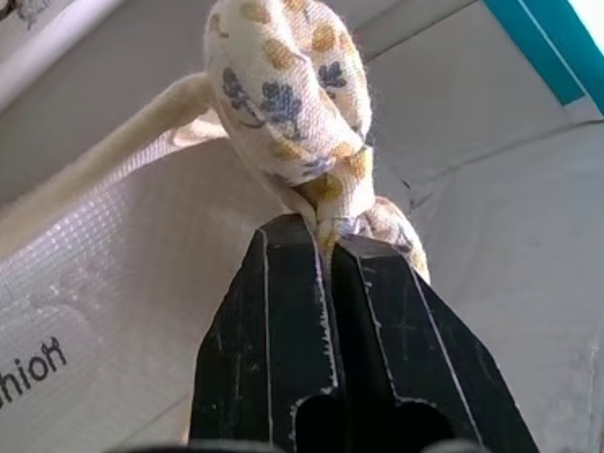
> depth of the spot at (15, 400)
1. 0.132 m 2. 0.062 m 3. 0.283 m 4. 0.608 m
1. 0.132 m
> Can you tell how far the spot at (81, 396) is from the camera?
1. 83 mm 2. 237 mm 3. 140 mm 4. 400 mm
3. 140 mm
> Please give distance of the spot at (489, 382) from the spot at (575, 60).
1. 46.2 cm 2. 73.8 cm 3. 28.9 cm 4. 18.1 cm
4. 18.1 cm
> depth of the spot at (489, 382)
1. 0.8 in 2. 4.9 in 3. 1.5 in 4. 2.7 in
4. 2.7 in
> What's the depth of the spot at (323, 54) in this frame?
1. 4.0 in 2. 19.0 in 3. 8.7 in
1. 4.0 in
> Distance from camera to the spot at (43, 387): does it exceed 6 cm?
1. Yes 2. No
1. Yes
